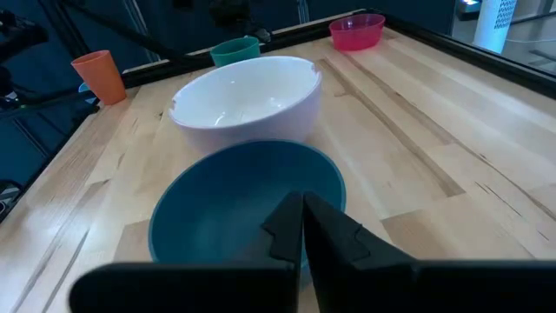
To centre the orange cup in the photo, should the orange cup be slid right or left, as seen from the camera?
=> right
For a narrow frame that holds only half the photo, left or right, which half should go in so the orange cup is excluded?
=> right
